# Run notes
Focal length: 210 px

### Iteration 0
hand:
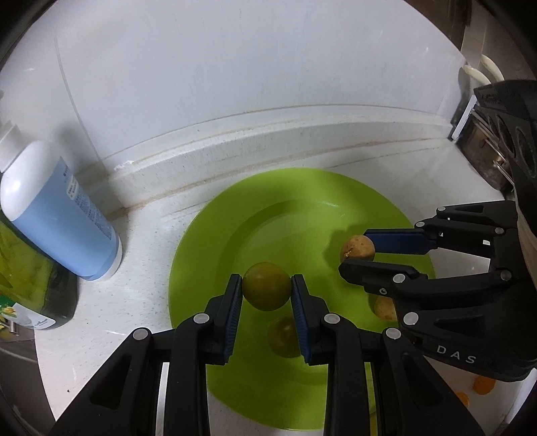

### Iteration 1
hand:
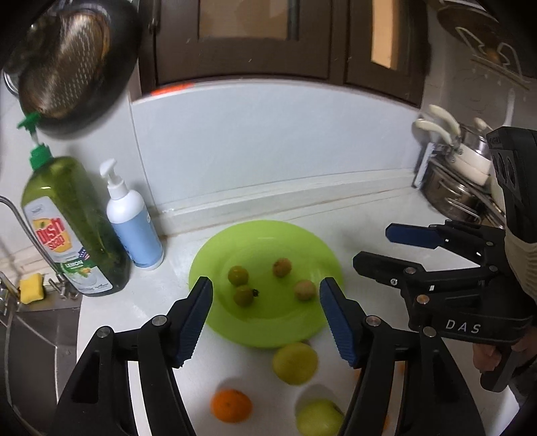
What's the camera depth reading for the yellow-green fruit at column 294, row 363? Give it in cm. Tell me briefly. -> Depth: 16.9cm.
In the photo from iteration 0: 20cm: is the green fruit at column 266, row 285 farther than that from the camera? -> no
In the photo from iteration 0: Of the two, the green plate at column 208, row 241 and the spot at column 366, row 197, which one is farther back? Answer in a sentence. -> I think the spot at column 366, row 197.
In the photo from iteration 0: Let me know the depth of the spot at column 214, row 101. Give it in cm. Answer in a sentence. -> The spot at column 214, row 101 sits about 16.0cm away.
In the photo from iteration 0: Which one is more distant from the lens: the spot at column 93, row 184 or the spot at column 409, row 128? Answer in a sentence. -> That's the spot at column 409, row 128.
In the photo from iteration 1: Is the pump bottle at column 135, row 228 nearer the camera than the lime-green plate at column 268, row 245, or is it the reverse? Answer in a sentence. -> The pump bottle is nearer.
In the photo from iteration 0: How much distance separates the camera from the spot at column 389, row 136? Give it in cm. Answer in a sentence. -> I'd say 27.4cm.
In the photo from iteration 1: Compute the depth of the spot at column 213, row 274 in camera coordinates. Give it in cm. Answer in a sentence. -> The camera is 29.1cm from the spot at column 213, row 274.
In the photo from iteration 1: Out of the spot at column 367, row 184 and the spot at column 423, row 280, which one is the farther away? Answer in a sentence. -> The spot at column 367, row 184 sits farther back.
